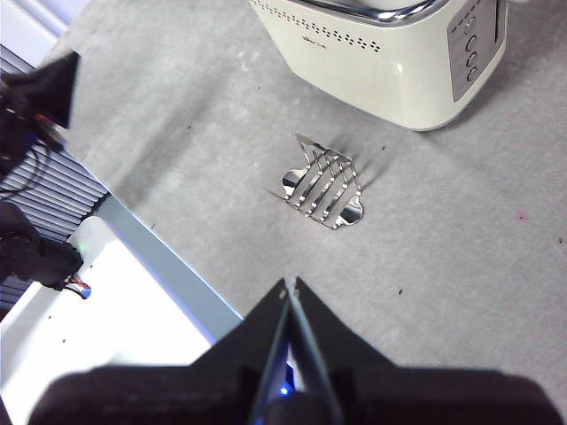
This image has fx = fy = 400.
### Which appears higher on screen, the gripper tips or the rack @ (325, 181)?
the rack @ (325, 181)

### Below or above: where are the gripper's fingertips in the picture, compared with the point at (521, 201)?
below

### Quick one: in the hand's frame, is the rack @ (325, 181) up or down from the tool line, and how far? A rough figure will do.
0.07 metres down

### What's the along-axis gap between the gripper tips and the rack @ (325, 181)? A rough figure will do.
0.35 metres

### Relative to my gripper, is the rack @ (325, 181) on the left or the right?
right

